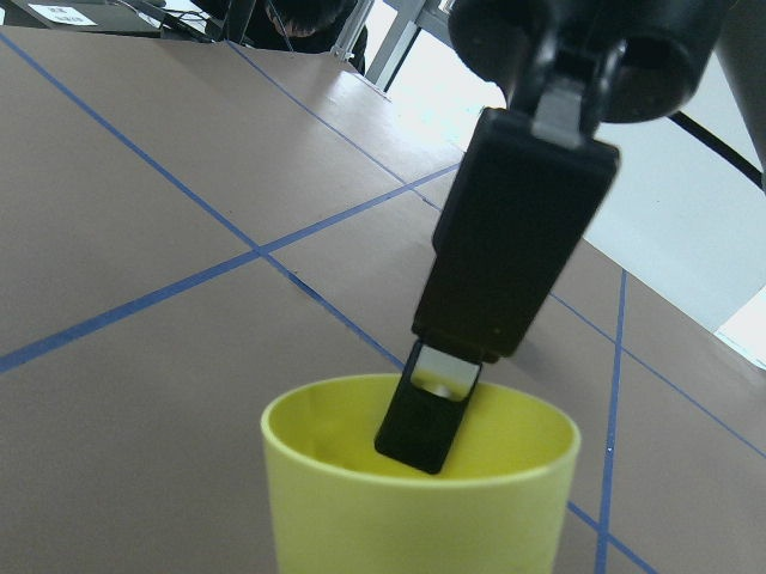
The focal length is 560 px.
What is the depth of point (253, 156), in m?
0.678
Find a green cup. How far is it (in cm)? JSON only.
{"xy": [354, 511], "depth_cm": 11.4}
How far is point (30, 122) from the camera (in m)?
0.499
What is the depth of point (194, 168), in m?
0.586
